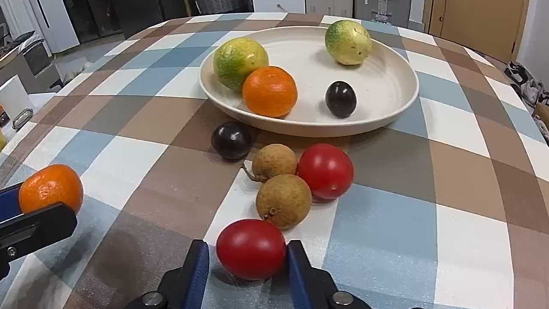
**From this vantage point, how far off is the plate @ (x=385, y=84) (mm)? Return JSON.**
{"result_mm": 214}

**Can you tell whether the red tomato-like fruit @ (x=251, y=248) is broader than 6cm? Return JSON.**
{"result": false}

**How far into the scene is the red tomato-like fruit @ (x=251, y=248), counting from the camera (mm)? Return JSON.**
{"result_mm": 110}

